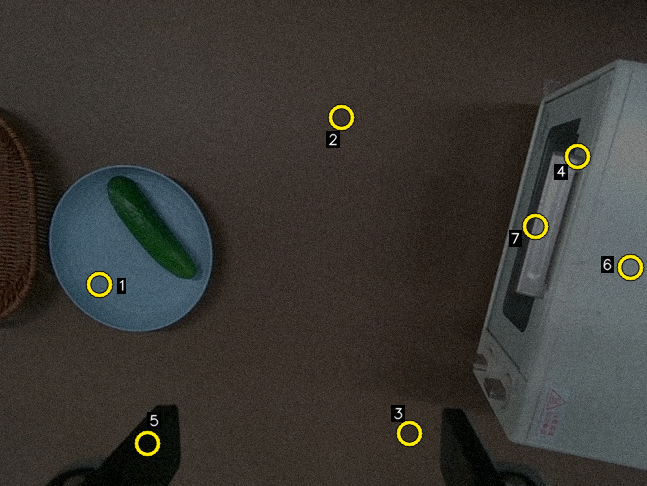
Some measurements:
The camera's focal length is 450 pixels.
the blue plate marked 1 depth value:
638 millimetres
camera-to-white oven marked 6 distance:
374 millimetres
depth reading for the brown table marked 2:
586 millimetres
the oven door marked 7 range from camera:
396 millimetres
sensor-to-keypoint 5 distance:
114 millimetres
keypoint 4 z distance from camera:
386 millimetres
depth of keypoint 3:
635 millimetres
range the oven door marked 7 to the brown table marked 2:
295 millimetres
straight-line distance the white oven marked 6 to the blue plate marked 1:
642 millimetres
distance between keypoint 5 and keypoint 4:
406 millimetres
